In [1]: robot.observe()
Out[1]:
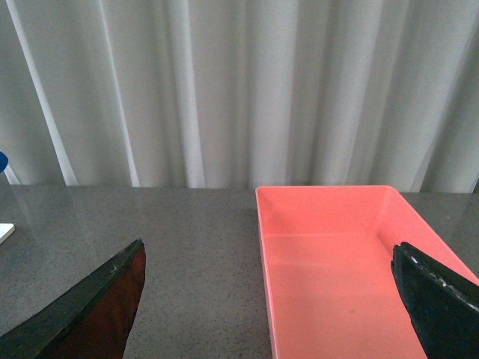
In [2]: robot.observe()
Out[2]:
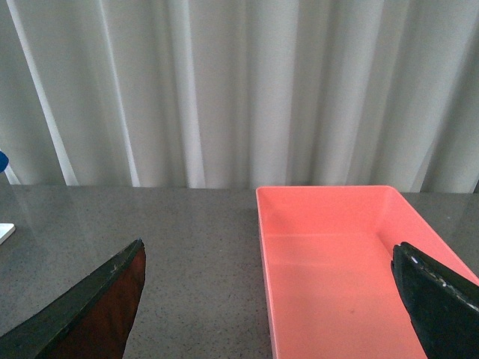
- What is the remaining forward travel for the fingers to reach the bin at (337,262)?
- Roughly 28.6 cm.
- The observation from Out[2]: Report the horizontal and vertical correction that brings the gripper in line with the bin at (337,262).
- 15.3 cm to the right, then 29.1 cm down.
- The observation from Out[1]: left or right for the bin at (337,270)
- Right.
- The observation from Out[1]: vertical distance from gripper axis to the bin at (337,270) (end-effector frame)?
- 29.1 cm down.
